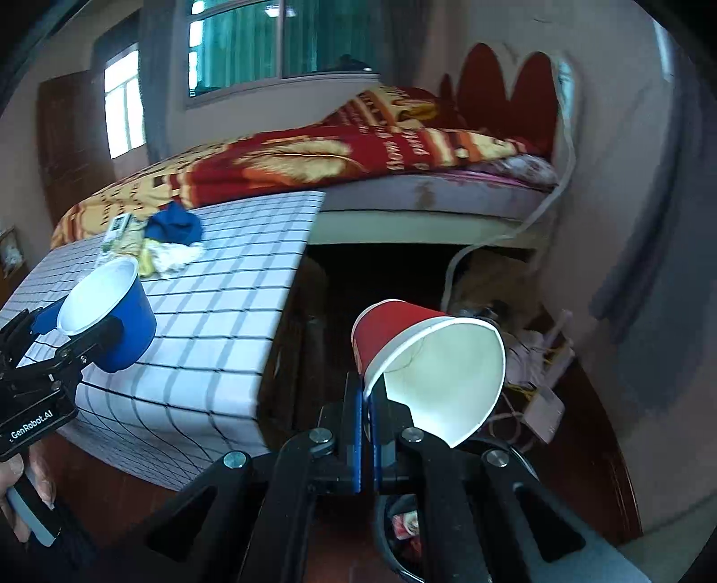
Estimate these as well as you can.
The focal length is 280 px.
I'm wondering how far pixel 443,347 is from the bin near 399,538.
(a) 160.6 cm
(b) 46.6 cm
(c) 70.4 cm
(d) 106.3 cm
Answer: b
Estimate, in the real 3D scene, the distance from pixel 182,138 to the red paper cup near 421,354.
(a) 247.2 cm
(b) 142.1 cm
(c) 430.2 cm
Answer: a
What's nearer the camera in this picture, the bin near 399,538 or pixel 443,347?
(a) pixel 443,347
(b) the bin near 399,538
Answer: a
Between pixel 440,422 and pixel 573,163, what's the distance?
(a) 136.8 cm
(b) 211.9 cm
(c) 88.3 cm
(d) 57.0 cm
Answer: c
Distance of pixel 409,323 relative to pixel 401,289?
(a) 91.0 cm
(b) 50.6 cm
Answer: a
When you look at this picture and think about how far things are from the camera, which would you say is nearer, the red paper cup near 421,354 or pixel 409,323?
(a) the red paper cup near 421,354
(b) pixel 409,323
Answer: b
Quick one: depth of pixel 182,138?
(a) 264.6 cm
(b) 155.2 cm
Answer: b
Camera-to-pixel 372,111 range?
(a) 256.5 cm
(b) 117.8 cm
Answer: b
